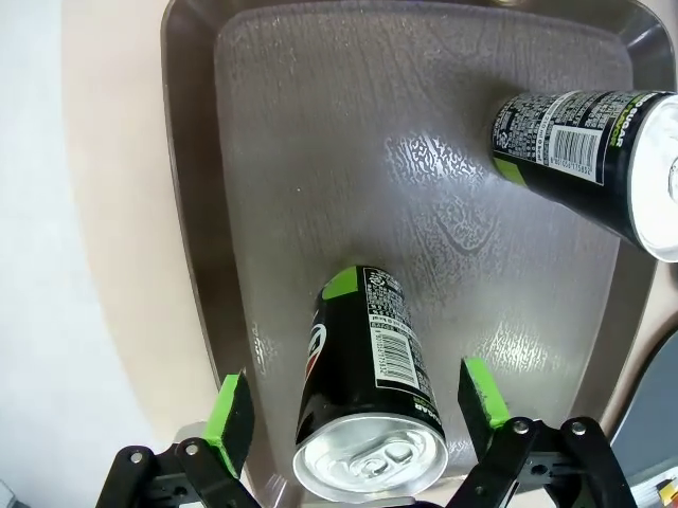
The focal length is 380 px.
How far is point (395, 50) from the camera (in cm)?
16.8
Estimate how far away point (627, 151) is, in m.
0.080
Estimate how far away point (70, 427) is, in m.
0.289
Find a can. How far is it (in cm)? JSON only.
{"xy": [371, 436], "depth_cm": 11.2}
